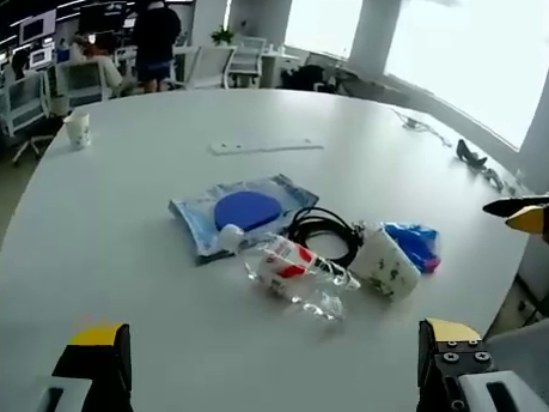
(1) Which is closer to the camera if you compare the spot at pixel (331, 19) and the spot at pixel (244, 335)?
Solution: The spot at pixel (244, 335).
(2) Any idea how far the spot at pixel (81, 189) is from the spot at pixel (331, 19) (cm)?
Solution: About 391.6 centimeters.
(3) Determine whether the spot at pixel (126, 107) or the spot at pixel (268, 74) is closer to the camera.
Solution: The spot at pixel (126, 107).
(4) So is the spot at pixel (296, 296) further from the camera than 20 centimeters, would you say?
Solution: Yes.
(5) Need to know if the spot at pixel (83, 117) is further from the camera than the spot at pixel (81, 189).
Solution: Yes.
(6) Please estimate how far the spot at pixel (126, 107) lies from the spot at pixel (296, 296). (Unit: cm)
Solution: About 84.6 centimeters.
